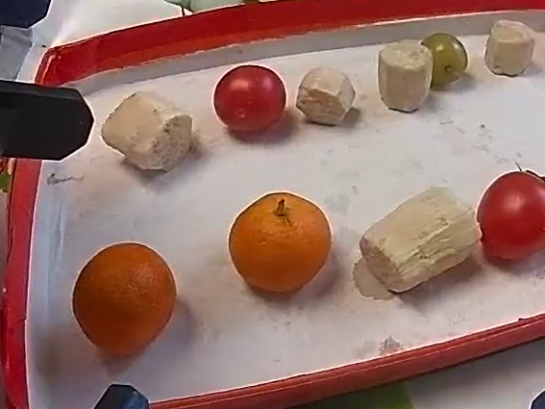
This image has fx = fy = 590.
If this photo were rotated 90 degrees counterclockwise, would the red tomato at (521, 204) be above or below the orange fruit at (281, 239)? Answer: above
If the photo were rotated 180 degrees, would the red tomato at (521, 204) be to the left or right of the orange fruit at (281, 239)? Answer: left
